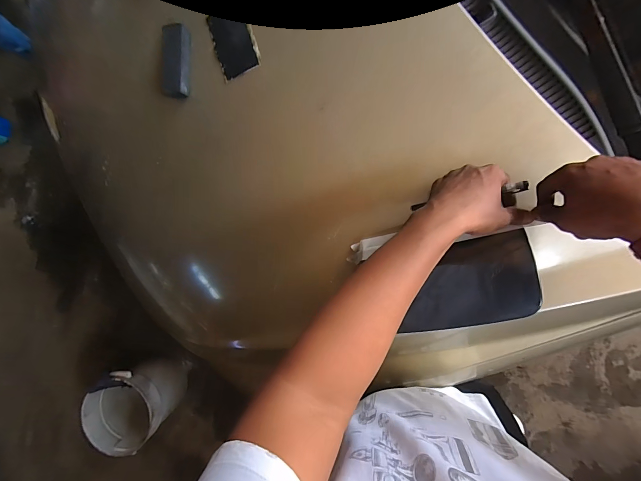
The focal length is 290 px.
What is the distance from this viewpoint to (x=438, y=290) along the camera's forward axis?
625mm

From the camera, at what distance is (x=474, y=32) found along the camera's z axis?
40.0 centimetres

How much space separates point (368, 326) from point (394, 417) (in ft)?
0.531

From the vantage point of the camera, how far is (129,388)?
1264 millimetres

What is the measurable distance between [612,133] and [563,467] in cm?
143.2

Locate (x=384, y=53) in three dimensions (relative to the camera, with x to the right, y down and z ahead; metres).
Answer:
(0.100, -0.292, 0.453)

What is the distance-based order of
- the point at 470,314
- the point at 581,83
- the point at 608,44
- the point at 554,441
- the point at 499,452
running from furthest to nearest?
the point at 554,441 > the point at 470,314 > the point at 581,83 > the point at 608,44 > the point at 499,452

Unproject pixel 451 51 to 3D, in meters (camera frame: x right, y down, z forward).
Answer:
(0.187, -0.268, 0.413)

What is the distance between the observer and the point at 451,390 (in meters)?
0.532

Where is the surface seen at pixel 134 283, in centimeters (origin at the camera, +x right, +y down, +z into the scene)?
(-47.7, 11.1, 74.4)

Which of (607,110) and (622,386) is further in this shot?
(622,386)

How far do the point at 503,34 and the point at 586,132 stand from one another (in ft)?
0.577

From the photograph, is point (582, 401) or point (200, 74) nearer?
point (200, 74)

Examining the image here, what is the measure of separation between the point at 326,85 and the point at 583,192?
0.373m

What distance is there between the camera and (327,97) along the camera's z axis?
473 millimetres

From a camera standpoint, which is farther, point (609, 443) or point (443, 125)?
point (609, 443)

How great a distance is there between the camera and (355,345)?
258 mm

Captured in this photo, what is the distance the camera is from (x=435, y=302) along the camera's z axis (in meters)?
0.596

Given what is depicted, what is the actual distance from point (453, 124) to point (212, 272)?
3.149 ft

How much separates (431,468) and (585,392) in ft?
4.874

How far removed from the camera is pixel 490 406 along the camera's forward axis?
0.513 metres

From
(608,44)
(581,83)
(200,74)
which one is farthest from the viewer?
(200,74)

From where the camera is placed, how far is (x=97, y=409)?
3.999 ft
